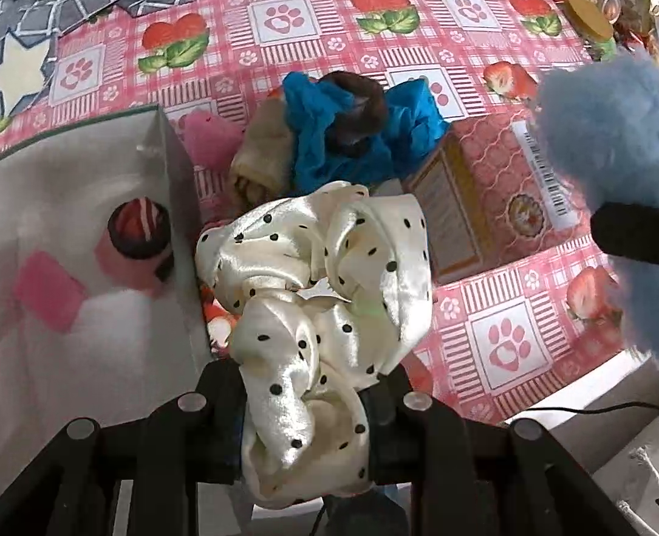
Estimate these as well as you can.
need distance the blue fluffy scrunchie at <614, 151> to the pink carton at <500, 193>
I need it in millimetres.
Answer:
77
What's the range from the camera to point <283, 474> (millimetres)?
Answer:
76
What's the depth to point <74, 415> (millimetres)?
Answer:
263
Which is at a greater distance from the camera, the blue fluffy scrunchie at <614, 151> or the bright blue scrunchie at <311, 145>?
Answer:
bright blue scrunchie
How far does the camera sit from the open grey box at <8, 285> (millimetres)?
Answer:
254
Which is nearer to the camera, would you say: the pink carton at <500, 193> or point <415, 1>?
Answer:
pink carton at <500, 193>
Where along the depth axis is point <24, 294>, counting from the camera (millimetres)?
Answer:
257
